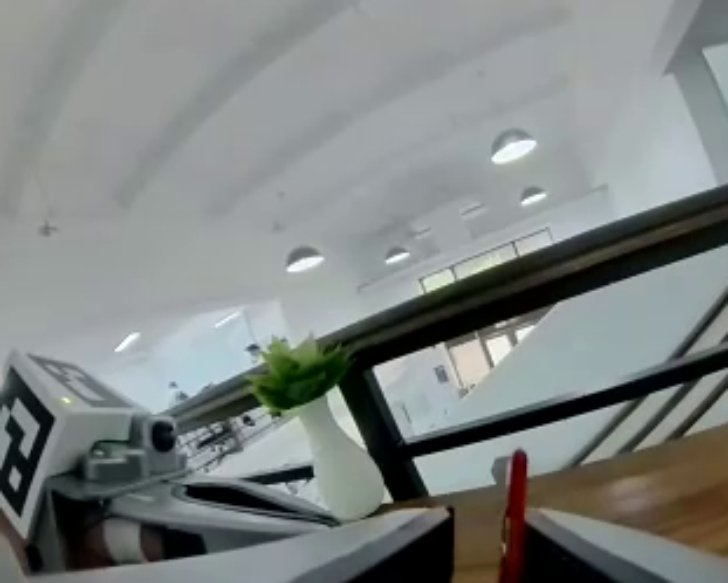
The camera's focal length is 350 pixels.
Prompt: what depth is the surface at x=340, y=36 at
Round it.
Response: Around 330 cm.

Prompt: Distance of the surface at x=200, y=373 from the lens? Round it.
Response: Around 788 cm.

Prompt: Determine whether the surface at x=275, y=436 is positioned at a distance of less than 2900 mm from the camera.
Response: nope

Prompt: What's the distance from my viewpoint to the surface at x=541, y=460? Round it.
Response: 190 cm from the camera.

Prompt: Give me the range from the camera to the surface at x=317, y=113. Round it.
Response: It's roughly 440 cm from the lens.

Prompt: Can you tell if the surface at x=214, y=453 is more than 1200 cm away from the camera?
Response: nope

